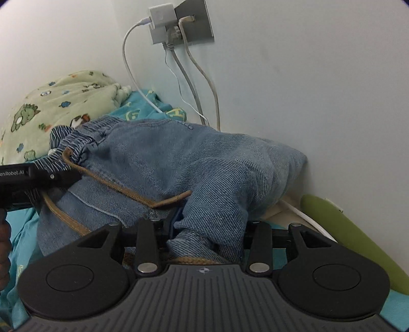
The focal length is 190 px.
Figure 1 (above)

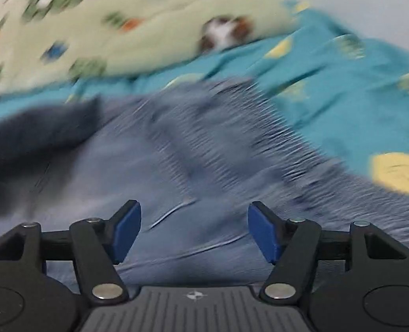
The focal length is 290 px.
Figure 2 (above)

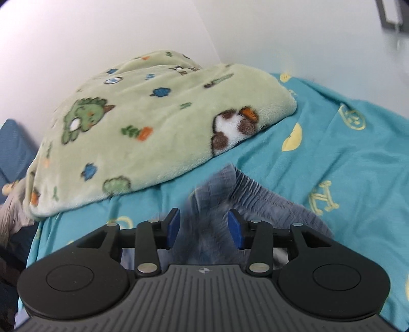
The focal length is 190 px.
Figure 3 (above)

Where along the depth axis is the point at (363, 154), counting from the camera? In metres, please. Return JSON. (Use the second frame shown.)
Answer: {"estimate_m": 0.251}
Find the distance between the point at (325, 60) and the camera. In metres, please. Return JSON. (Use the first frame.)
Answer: {"estimate_m": 0.114}
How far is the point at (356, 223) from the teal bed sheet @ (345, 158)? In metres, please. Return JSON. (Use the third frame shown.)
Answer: {"estimate_m": 0.096}
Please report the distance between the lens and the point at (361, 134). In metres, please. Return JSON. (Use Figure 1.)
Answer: {"estimate_m": 0.116}
